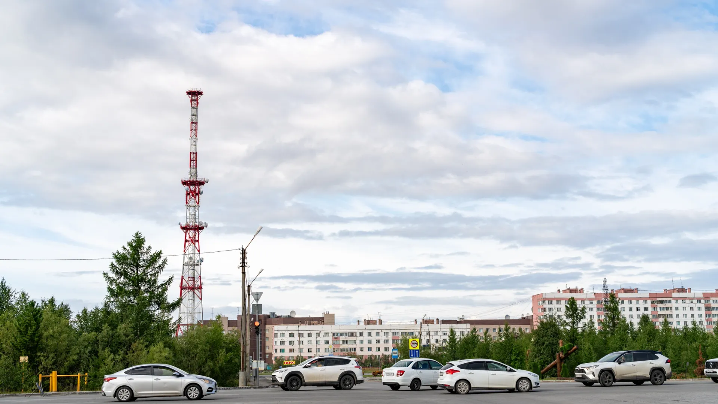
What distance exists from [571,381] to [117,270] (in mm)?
38672

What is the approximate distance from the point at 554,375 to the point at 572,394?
95.0 feet

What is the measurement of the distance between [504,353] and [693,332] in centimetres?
2301

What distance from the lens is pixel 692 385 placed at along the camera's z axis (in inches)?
1220

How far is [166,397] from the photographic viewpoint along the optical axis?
2748cm

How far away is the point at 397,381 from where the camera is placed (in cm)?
3269

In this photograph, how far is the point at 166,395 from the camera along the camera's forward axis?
85.9ft

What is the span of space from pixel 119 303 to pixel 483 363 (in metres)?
38.1

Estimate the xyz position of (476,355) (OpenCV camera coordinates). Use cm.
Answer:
(1209, 1578, 7138)

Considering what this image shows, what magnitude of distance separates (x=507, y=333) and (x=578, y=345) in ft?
24.5

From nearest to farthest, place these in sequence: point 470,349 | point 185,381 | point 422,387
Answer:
1. point 185,381
2. point 422,387
3. point 470,349

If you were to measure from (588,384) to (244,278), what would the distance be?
19.8 metres

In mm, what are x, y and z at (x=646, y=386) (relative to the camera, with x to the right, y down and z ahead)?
(12286, 7880, 29641)

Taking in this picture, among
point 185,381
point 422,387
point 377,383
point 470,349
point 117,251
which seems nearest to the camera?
point 185,381

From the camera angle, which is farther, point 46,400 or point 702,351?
point 702,351

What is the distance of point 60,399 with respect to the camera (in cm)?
2752

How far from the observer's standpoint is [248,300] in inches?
1649

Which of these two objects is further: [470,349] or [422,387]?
[470,349]

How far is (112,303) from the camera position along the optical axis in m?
57.7

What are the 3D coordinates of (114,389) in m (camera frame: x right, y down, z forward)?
(-9.00, 6.92, 25.56)

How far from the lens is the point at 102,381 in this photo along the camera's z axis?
45688 millimetres

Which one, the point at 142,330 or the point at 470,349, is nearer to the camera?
the point at 142,330

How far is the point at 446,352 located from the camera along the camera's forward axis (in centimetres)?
7638
